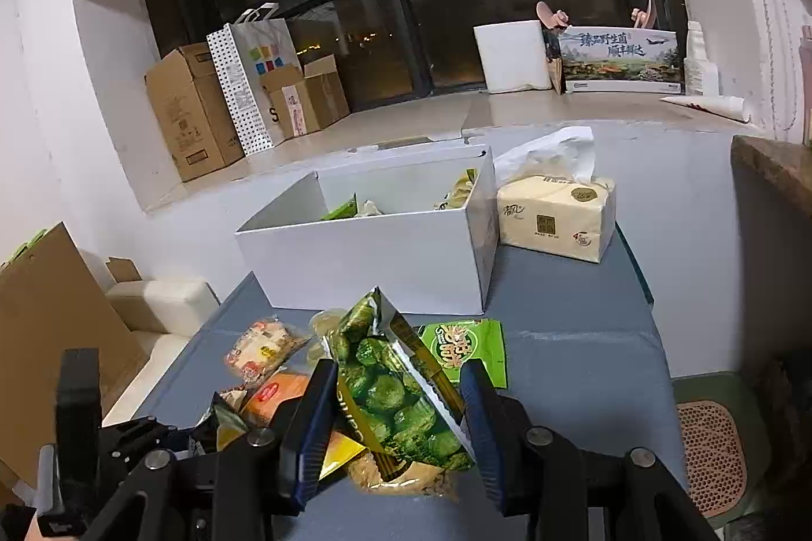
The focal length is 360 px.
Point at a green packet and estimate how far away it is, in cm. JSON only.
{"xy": [401, 406], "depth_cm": 9.4}
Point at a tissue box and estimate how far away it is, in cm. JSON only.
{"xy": [546, 213], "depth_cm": 37.7}
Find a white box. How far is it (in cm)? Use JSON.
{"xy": [430, 260], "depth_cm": 33.2}
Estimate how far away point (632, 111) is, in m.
0.45
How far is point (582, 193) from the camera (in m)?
0.35
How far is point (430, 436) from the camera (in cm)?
9.2
